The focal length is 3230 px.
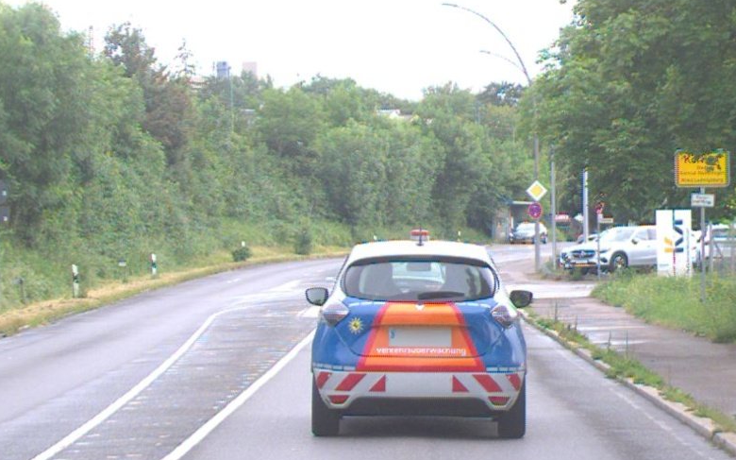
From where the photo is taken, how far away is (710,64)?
42.9 meters

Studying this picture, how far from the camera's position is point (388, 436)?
24679 millimetres

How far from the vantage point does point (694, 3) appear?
43.3m

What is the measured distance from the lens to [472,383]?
2439 centimetres
